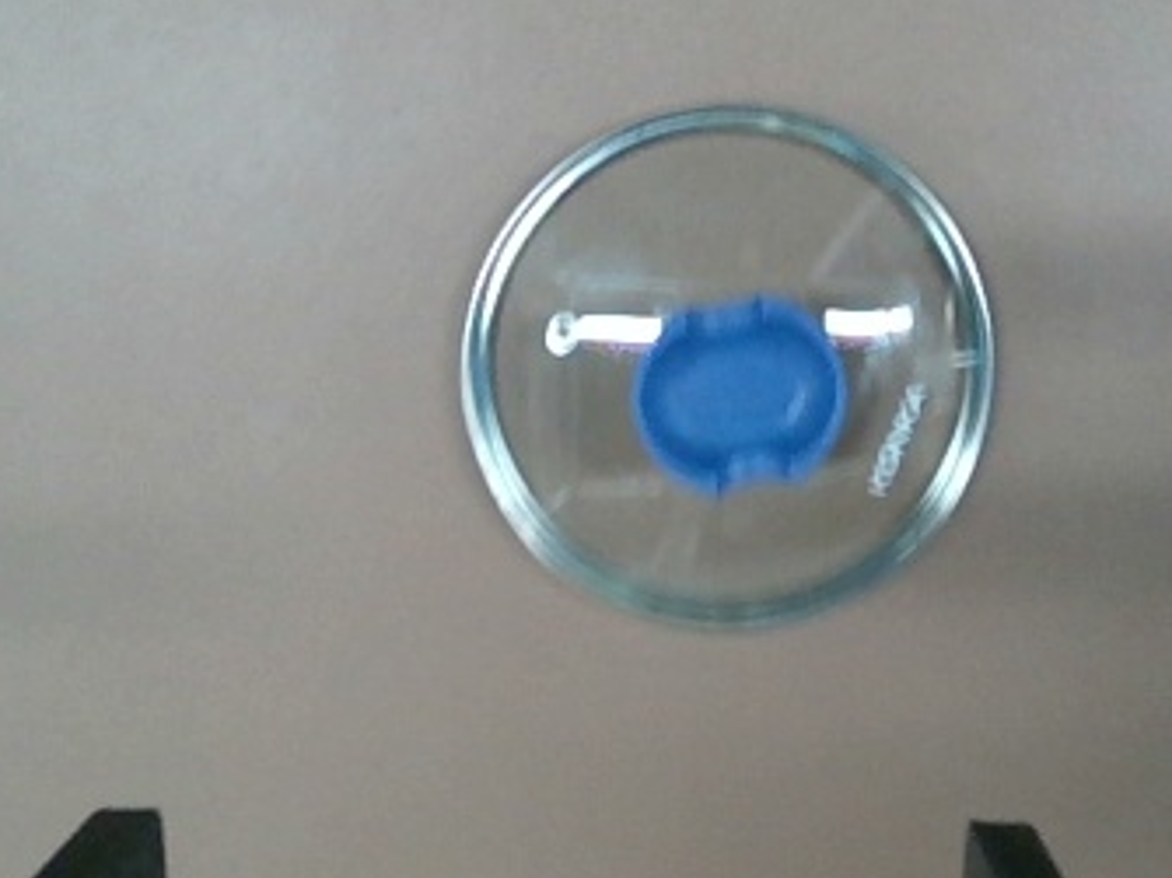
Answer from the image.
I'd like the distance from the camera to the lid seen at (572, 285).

17.6 in

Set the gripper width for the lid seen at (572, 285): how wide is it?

6.9 in

